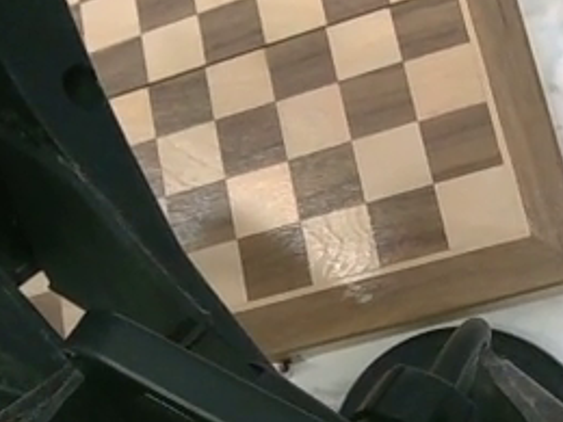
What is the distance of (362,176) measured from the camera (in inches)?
14.82

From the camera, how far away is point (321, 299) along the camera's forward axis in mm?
368

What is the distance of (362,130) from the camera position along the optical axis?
38.2 centimetres

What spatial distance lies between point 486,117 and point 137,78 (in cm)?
17.2

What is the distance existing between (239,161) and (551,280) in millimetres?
150

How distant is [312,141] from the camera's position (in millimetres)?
388

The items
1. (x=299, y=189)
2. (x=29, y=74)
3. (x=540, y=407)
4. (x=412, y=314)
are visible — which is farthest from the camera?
(x=299, y=189)

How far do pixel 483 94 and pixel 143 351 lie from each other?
282 millimetres

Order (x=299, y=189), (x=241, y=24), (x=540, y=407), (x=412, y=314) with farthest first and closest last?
(x=241, y=24) > (x=299, y=189) > (x=412, y=314) > (x=540, y=407)

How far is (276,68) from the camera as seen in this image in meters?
0.40

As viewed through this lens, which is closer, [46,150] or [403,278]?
[46,150]

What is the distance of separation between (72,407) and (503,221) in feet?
0.85

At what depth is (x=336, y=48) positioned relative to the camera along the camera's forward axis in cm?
39.7

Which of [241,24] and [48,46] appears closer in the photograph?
[48,46]

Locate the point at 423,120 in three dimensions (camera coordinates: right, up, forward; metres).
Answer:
(0.063, 0.040, 0.374)

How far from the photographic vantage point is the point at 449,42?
1.248 feet

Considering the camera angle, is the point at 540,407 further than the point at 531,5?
No

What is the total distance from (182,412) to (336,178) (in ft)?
0.89

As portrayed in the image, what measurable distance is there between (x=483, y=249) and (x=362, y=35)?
0.12m

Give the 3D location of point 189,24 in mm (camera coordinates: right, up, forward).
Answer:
(-44, 91, 426)

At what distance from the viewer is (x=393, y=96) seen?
382mm

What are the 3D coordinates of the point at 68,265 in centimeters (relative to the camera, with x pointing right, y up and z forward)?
(-4.9, -1.3, 20.0)

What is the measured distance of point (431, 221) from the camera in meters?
0.36
